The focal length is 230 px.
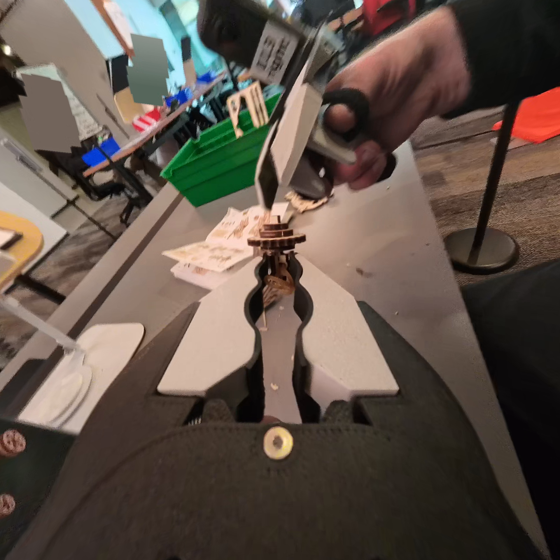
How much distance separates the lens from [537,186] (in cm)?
102.0

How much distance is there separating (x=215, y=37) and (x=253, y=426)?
26.6 centimetres

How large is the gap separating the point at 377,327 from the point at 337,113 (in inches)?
5.92

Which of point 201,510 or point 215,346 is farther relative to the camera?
point 215,346

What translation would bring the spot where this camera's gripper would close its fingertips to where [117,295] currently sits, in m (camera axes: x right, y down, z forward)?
(-0.321, 0.045, 0.312)

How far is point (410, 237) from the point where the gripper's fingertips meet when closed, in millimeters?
188

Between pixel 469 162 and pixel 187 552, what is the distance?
5.820 feet

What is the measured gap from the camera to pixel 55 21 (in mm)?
4287

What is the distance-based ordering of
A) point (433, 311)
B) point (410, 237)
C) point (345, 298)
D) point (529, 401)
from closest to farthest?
point (345, 298) < point (529, 401) < point (433, 311) < point (410, 237)

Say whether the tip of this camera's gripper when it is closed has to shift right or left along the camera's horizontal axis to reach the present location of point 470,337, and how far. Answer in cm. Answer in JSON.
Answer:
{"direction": "right", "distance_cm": 14.7}

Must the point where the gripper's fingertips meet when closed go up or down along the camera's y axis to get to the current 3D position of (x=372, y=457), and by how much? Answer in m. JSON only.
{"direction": "down", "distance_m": 0.051}

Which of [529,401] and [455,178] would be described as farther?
[455,178]

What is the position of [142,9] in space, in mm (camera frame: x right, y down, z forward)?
(-2740, -5373, 4672)

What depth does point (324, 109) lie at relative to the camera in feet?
0.54

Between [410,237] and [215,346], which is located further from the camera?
[410,237]

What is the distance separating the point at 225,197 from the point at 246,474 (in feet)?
1.89

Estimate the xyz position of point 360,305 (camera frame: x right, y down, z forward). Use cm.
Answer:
(3.2, 1.0, 9.2)

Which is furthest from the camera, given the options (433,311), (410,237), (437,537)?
(410,237)

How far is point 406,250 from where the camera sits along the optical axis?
0.840ft

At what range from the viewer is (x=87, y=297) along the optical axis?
51.6cm

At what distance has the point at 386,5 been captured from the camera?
5.347 ft

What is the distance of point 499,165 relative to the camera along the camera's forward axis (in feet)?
2.23

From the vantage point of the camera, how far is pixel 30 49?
4525mm

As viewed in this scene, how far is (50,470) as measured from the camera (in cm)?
20.8

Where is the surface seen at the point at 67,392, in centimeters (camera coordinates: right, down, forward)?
(-28.8, 15.3, 31.8)

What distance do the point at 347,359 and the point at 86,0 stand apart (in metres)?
7.80

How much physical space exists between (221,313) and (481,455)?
0.08 metres
